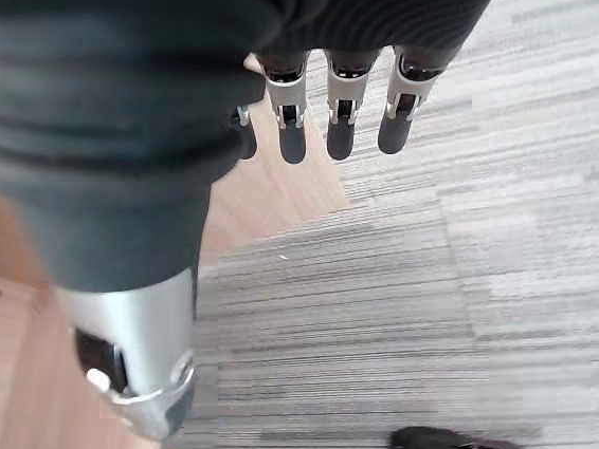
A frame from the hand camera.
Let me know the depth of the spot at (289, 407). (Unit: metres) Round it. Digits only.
0.54
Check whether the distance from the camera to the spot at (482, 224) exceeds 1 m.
nope
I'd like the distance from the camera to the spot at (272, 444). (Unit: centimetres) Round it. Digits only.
53
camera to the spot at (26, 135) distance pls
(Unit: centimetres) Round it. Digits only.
5
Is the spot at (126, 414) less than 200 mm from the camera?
yep
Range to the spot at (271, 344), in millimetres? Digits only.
590
